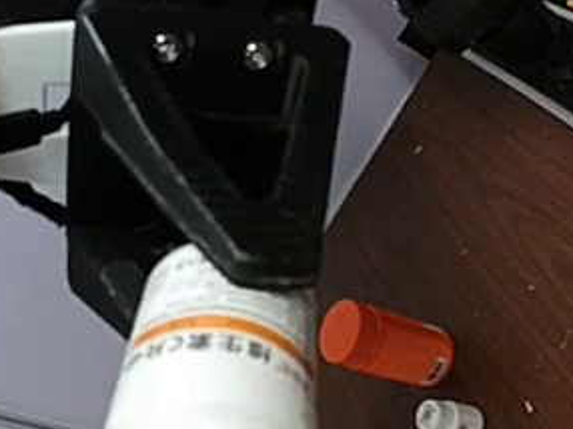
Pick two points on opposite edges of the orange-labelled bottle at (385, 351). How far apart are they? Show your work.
Real span ≈ 5.0 cm
Opposite edges: (378, 375), (396, 316)
Span in the image = √((396 - 378)² + (375 - 316)²) = 62 px
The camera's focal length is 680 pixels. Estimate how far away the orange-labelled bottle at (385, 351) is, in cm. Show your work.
Distance from the camera = focal length · real span / span in the image = 680 · 5.0 / 62 = 54.8 cm
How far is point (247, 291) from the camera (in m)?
0.108
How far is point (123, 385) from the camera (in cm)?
10.0
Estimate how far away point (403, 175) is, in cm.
69.4
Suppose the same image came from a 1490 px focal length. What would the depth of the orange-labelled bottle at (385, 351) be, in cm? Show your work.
Distance from the camera = focal length · real span / span in the image = 1490 · 5.0 / 62 = 120.2 cm
